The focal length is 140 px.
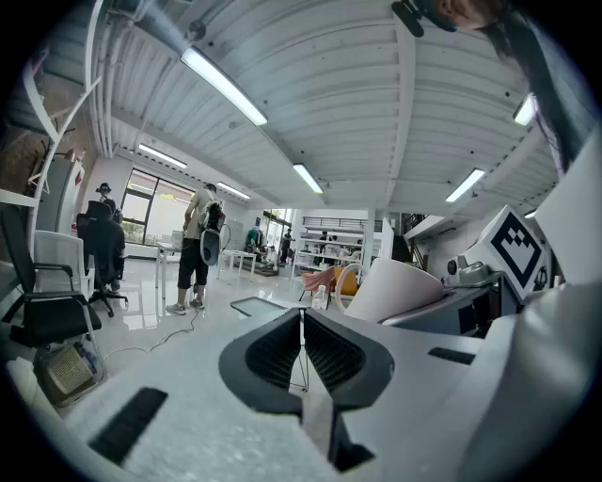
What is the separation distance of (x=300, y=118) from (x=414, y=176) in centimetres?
253.1

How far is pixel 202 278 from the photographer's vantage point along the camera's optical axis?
1.764 metres

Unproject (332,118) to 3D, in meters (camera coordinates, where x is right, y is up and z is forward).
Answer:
(0.431, 1.719, 1.625)

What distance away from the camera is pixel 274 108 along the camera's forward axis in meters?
1.564

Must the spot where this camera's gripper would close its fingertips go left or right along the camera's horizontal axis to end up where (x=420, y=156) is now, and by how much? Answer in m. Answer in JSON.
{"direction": "right", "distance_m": 2.056}

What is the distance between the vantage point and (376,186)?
3.212 meters

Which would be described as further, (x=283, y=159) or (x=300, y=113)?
(x=283, y=159)

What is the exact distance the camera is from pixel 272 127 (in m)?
1.937

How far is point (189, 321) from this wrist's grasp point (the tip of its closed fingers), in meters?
2.045

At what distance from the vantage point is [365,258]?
12.608ft

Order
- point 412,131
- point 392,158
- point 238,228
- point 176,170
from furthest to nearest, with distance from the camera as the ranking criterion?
1. point 238,228
2. point 176,170
3. point 392,158
4. point 412,131

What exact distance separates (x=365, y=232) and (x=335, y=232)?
90.7 cm

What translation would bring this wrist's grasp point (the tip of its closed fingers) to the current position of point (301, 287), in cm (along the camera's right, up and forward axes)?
(-2.1, -129.0, 377.5)

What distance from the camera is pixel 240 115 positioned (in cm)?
167.3

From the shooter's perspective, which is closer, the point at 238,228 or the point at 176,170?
the point at 176,170

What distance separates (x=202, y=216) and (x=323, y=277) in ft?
7.509

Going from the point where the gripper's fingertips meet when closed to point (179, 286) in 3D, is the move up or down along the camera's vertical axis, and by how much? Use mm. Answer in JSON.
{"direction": "down", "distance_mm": 567}

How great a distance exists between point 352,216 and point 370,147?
3.438 m

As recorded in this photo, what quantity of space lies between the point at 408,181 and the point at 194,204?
12.312 feet

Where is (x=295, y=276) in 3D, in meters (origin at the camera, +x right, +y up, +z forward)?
(-0.195, -1.166, 4.465)

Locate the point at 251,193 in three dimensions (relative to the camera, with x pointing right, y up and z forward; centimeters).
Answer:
(-178.4, 165.0, 476.9)

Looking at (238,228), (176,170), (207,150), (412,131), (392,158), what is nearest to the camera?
(412,131)

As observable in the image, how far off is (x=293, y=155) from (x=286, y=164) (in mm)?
446

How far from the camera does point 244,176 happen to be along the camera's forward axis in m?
3.769

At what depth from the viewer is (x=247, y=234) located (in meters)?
5.281

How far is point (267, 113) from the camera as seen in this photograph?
5.427ft

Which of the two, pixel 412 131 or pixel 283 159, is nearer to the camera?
pixel 412 131
